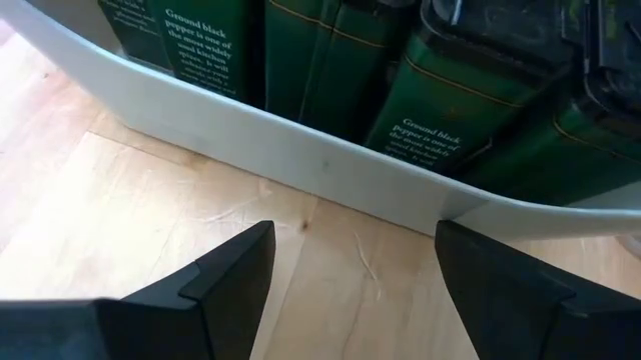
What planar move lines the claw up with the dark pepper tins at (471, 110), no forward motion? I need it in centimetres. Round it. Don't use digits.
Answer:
Right by two centimetres, up by five centimetres
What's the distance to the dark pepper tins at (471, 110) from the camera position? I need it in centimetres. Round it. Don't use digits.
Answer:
Eight centimetres
